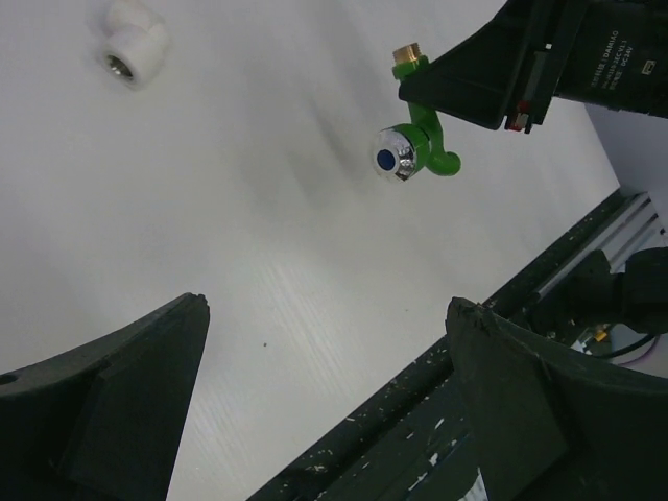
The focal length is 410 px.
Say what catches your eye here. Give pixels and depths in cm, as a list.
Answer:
- green faucet (420, 151): 29.0 cm

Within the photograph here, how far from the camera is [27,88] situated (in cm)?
29.0

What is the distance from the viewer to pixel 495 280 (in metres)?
0.49

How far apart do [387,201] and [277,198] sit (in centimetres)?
12.2

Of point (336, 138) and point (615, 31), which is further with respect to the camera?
point (336, 138)

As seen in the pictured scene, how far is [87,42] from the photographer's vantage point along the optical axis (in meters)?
0.32

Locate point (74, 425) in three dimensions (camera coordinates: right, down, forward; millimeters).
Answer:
(-47, 31, 73)

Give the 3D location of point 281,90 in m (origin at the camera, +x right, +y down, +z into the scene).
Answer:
(-0.051, -0.155, 0.390)

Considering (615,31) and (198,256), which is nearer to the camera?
(615,31)

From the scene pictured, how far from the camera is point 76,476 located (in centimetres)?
7.4

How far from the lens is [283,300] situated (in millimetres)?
355

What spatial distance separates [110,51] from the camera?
0.29m

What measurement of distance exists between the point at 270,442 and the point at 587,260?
48.8 cm

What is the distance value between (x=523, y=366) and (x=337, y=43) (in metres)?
0.43

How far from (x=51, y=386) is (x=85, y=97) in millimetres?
311

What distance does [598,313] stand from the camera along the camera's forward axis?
0.50 metres

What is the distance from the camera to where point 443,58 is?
0.27m
